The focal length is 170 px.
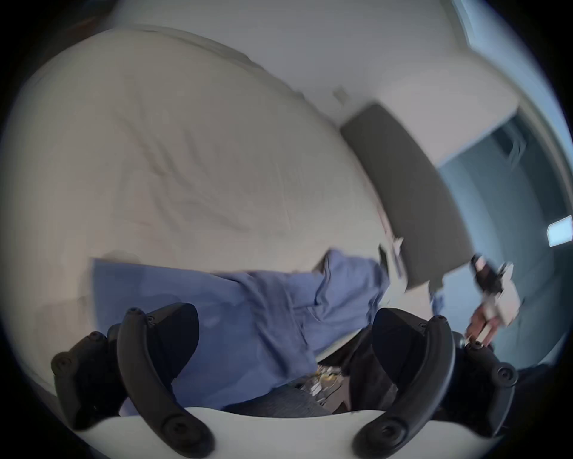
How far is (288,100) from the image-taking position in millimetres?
794

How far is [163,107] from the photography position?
0.174m

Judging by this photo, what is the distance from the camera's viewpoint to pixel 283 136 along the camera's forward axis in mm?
461

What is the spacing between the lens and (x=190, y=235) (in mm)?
158

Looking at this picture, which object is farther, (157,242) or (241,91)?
(241,91)

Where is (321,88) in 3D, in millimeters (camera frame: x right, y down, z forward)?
(284, -1155, 1058)

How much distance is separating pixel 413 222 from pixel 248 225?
1096 millimetres

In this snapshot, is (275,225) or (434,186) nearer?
(275,225)

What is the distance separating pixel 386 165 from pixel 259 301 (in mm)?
1310

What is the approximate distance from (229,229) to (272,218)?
8.8 centimetres

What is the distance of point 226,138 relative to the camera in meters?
0.262

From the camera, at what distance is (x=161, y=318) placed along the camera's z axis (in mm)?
54

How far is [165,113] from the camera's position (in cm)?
17.4

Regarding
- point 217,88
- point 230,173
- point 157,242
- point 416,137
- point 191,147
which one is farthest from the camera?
point 416,137

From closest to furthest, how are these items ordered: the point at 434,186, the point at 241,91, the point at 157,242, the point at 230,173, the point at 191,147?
the point at 157,242, the point at 191,147, the point at 230,173, the point at 241,91, the point at 434,186

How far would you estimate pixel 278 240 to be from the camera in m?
0.259

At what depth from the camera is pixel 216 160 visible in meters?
0.224

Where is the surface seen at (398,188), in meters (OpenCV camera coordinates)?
(0.774, -0.286, 0.995)

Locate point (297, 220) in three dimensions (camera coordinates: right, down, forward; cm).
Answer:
(2.0, -1.9, 32.5)

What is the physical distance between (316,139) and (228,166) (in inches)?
26.65

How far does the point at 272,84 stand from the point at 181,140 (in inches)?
35.72

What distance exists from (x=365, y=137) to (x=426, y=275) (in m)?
1.171

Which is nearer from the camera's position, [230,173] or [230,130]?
[230,173]
